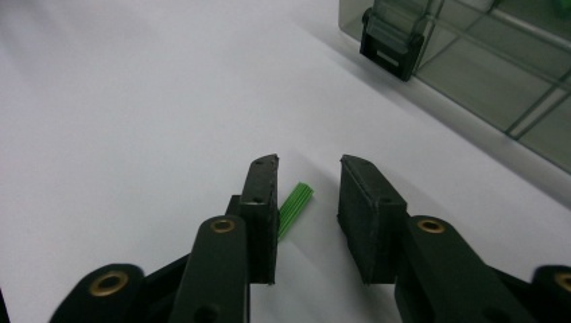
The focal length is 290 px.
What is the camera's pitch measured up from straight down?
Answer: 28°
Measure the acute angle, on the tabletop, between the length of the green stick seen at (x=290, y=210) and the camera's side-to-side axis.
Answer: 54°
